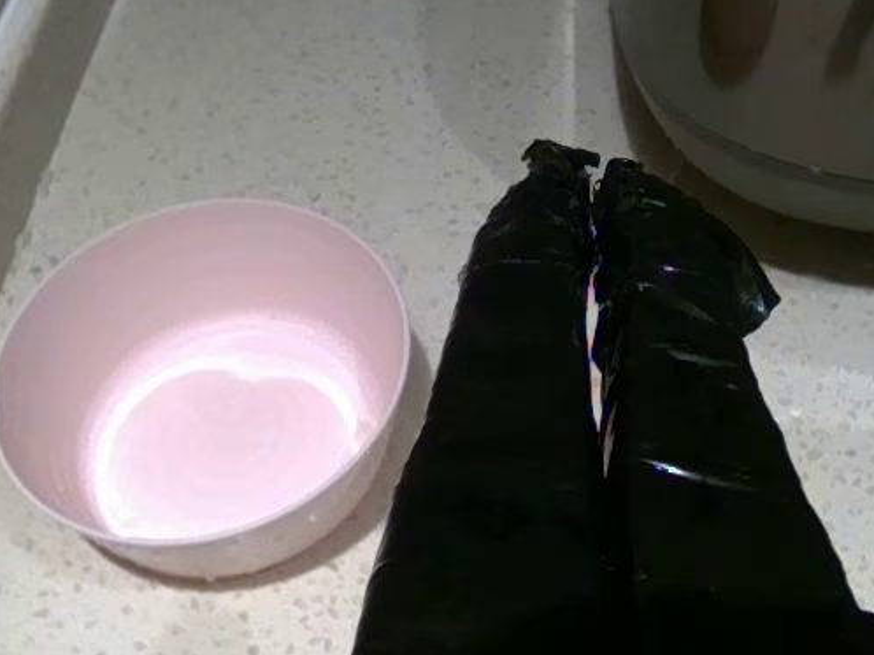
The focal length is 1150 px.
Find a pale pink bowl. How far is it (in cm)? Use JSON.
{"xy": [200, 371], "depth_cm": 36.8}
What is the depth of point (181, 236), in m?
0.36
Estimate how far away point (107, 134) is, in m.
0.44
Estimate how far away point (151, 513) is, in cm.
33.9
